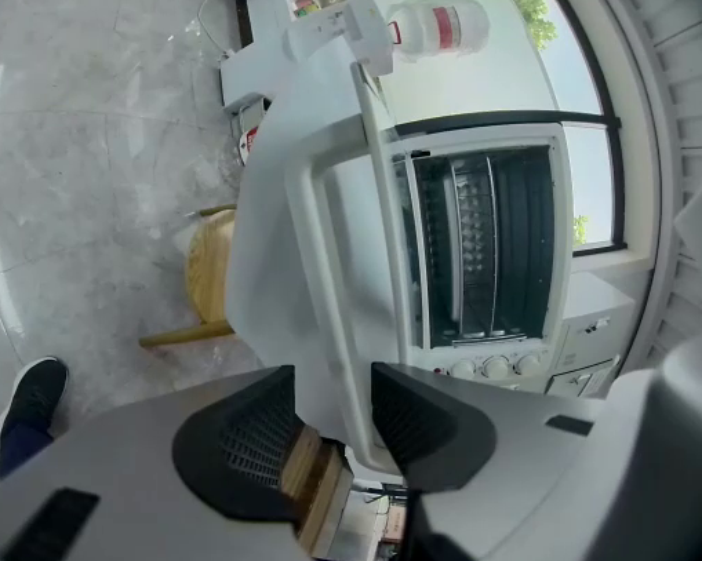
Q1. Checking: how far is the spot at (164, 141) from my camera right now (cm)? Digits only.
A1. 51.0

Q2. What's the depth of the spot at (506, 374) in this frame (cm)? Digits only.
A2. 32.6

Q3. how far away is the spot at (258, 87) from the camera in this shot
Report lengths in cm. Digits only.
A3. 70.5

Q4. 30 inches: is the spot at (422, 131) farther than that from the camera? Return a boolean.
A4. True

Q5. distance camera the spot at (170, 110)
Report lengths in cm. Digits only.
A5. 50.2

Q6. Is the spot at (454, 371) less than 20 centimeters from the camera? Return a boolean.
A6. False

